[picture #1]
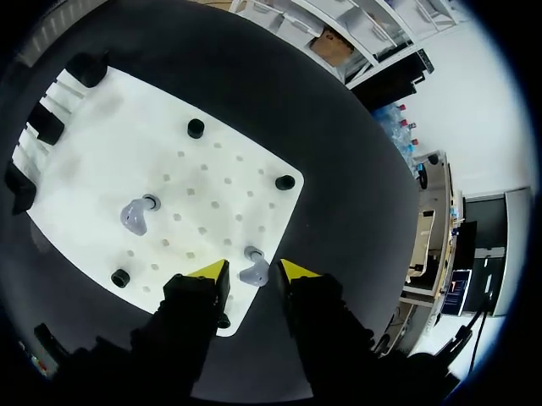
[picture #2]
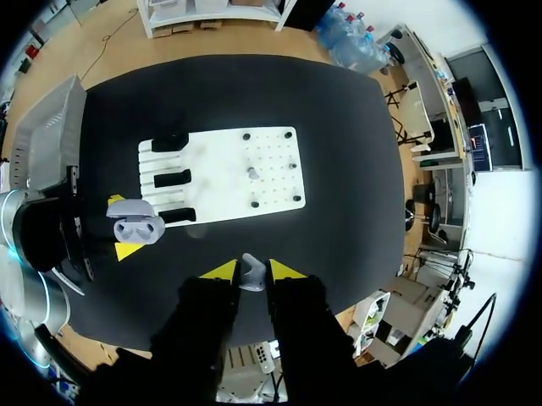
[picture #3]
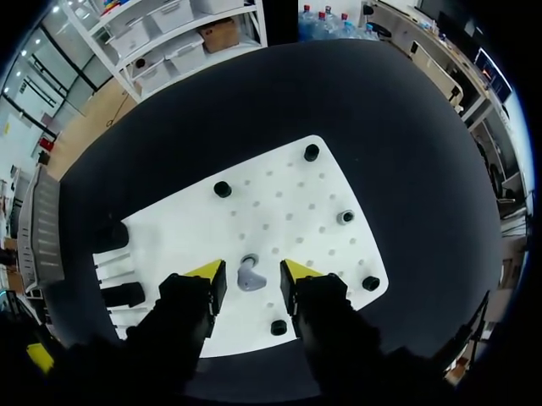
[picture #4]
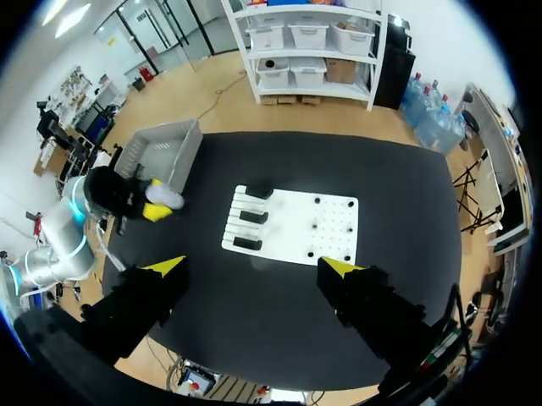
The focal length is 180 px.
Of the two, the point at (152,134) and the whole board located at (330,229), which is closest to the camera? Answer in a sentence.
The whole board located at (330,229) is the nearer one.
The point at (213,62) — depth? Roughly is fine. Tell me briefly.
96 inches or so.
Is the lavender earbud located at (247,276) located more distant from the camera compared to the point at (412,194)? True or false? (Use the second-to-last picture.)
False.
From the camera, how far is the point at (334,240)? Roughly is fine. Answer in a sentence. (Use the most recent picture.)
I'd estimate 14 inches.
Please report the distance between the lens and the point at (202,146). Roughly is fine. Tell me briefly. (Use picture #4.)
Close to 21 inches.
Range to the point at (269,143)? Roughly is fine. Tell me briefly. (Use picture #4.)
About 19 inches.
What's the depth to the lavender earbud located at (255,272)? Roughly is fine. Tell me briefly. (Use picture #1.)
4 inches from the camera.
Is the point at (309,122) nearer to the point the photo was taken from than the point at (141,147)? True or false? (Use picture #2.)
False.
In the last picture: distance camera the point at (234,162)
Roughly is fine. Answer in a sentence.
The point at (234,162) sits about 19 inches away.
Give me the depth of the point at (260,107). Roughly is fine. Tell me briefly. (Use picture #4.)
Maybe 65 inches.
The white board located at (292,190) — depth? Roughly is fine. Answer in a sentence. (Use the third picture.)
That's 6 inches.
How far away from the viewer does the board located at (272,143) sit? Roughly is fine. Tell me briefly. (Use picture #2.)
Looks like 13 inches.
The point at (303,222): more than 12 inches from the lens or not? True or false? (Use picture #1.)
False.
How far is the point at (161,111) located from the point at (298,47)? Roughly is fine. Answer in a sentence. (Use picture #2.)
That's roughly 60 inches.
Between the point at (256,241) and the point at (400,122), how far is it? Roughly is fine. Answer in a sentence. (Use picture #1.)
My estimate is 68 inches.
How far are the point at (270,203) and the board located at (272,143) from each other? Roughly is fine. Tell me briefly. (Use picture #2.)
Looks like 4 inches.
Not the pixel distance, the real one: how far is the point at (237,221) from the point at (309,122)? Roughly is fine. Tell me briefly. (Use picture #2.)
Looks like 10 inches.
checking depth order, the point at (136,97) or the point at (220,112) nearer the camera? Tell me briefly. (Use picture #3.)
Closer: the point at (220,112)
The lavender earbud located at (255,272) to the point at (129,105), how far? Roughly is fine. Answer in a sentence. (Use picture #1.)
They're about 6 inches apart.
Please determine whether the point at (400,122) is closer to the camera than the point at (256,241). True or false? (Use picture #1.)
False.
